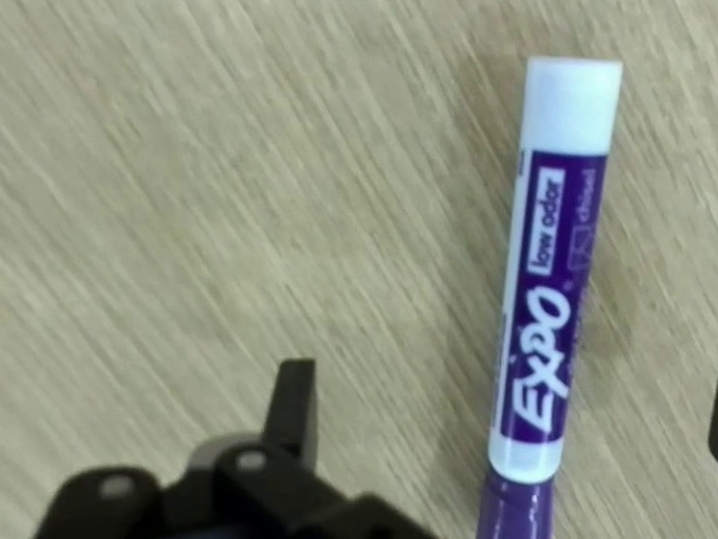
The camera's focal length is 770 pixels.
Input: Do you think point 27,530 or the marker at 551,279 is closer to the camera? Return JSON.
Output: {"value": "marker at 551,279"}
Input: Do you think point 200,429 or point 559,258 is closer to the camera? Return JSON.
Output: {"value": "point 559,258"}
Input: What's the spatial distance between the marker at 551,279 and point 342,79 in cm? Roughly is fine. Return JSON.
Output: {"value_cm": 6}
